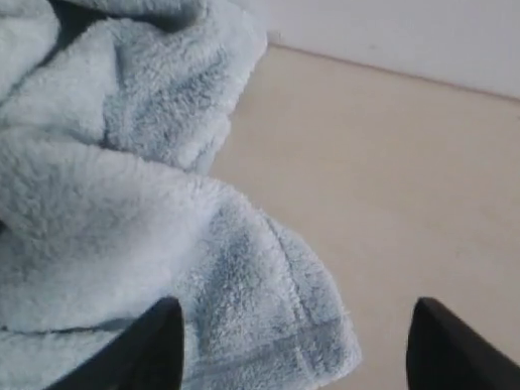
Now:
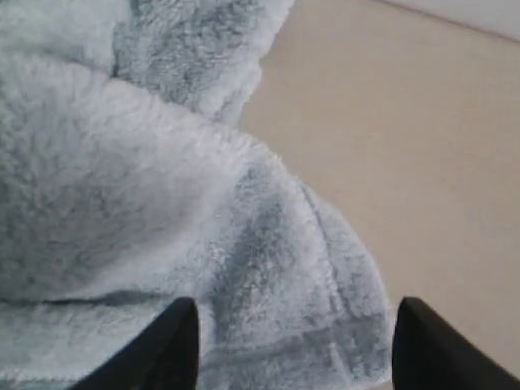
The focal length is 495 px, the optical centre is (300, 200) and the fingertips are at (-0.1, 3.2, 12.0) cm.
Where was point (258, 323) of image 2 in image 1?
[234, 336]
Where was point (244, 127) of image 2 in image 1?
[214, 174]
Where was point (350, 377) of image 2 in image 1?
[313, 374]
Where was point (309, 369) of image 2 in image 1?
[278, 371]
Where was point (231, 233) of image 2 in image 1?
[208, 262]
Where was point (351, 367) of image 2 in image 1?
[313, 366]
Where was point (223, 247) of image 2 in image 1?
[202, 274]
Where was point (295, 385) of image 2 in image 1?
[267, 385]
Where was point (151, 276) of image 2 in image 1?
[141, 304]
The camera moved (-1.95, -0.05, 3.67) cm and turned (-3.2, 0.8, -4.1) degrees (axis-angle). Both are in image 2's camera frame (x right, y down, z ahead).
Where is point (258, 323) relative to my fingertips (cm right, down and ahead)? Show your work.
In image 1: (234, 336)
Lens distortion: small
Without the rotation = (234, 336) rotated by (3.2, -0.8, 4.1) degrees = (219, 302)
Parallax in x = 219 − 258 = -39 px
Pixels from centre = 219 − 300 = -81 px
Depth = (focal length × move right − pixels from centre × move ahead) / parallax = (495 × (-1.95) − (-81) × 3.67) / (-39) = (-965.25 − (-297.27)) / (-39) = -667.98 / (-39) = 17.1 cm
Right of the camera = (x − centre x) × depth / focal length = (258 − 300) × 17.1 / 495 = -1.5 cm
Down from the camera = (y − centre y) × depth / focal length = (323 − 200) × 17.1 / 495 = 4.2 cm
Offset = (right, down, depth) − fingertips = (-1.5, 4.2, 17.1) − (-0.1, 3.2, 12.0) = (-1.4, 1.0, 5.1) cm
Would closing now pinch that exact spot? no
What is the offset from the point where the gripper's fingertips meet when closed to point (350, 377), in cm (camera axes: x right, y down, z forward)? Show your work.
In image 1: (313, 374)
Lens distortion: small
Without the rotation = (313, 374) rotated by (3.2, -0.8, 4.1) degrees = (295, 344)
Parallax in x = 295 − 350 = -55 px
Pixels from centre = 295 − 300 = -5 px
Depth = (focal length × move right − pixels from centre × move ahead) / parallax = (495 × (-1.95) − (-5) × 3.67) / (-55) = (-965.25 − (-18.35)) / (-55) = -946.9 / (-55) = 17.2 cm
Right of the camera = (x − centre x) × depth / focal length = (350 − 300) × 17.2 / 495 = 1.7 cm
Down from the camera = (y − centre y) × depth / focal length = (377 − 200) × 17.2 / 495 = 6.2 cm
Offset = (right, down, depth) − fingertips = (1.7, 6.2, 17.2) − (-0.1, 3.2, 12.0) = (1.8, 3.0, 5.2) cm
Would closing now pinch that exact spot? no
